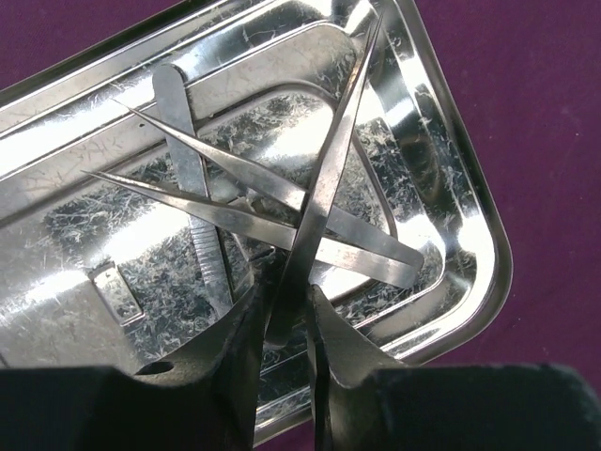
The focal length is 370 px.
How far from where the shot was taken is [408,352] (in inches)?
6.26

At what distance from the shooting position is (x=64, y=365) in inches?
5.94

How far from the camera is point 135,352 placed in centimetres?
15.2

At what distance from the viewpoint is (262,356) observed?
0.15 metres

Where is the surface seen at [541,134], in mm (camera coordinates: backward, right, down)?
(-152, 99, -39)

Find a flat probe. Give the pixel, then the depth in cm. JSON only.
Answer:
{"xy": [188, 169], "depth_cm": 14.4}

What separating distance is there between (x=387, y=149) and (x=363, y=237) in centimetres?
3.7

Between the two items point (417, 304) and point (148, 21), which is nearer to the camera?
point (148, 21)

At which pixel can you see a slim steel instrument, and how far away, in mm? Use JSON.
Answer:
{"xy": [329, 178], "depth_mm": 136}

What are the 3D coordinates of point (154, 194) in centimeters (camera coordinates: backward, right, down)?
(-14.4, -6.0, -1.3)

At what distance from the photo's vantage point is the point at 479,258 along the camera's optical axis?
155 millimetres

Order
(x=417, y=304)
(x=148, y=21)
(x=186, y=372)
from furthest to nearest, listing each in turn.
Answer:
(x=417, y=304) > (x=148, y=21) > (x=186, y=372)

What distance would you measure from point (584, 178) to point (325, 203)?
0.12 m

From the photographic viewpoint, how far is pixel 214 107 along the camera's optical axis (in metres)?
0.14

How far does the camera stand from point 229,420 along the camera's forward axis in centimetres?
8.3

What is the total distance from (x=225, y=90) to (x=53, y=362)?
132mm

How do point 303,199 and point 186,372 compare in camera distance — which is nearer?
point 186,372

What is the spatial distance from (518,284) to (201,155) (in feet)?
0.48

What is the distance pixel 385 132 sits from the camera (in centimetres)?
14.8
